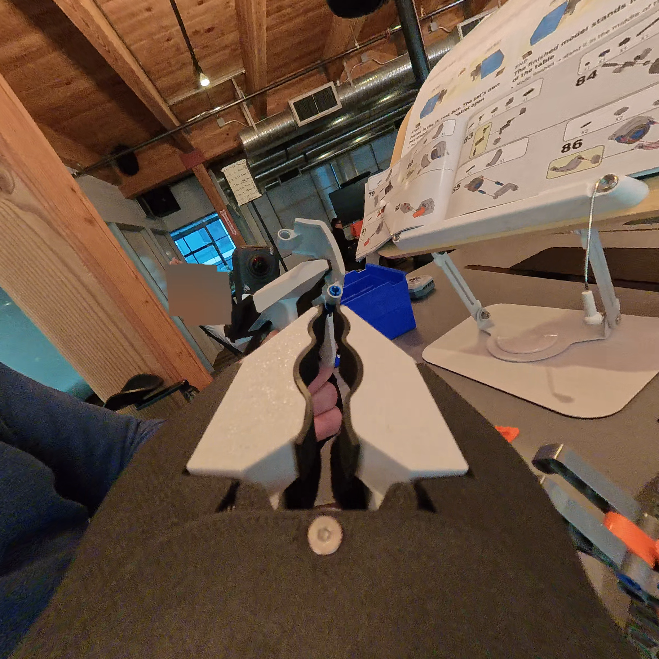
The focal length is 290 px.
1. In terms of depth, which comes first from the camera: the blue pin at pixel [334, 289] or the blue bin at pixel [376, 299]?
The blue pin
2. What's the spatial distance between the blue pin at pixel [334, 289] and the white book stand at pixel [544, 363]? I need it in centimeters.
About 29.0 cm
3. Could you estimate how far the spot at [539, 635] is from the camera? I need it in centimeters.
About 3.9 cm
